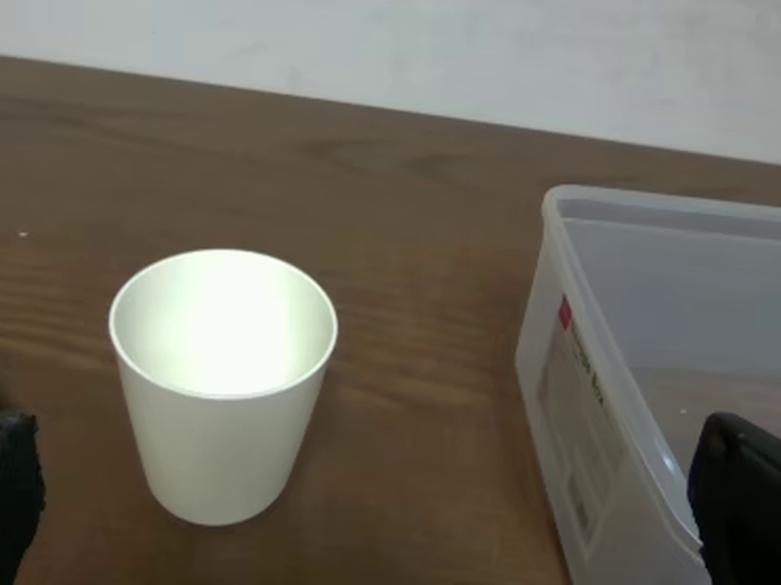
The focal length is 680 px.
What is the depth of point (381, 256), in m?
0.42
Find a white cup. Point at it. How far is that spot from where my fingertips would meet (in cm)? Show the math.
Where the fingertips would meet: pixel (350, 450), depth: about 9.5 cm
White cup: pixel (223, 323), depth: about 27.4 cm
Forward = object depth - fingertip depth = 27.4 - 9.5 = 17.9 cm
Right of the fingertips: about -5.3 cm
Down from the fingertips: about 1.2 cm
Distance = sqrt(forward^2 + right^2 + down^2) = sqrt(17.9^2 + (-5.3)^2 + 1.2^2) = 18.7 cm
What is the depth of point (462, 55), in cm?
56.9
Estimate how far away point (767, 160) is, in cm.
60.8
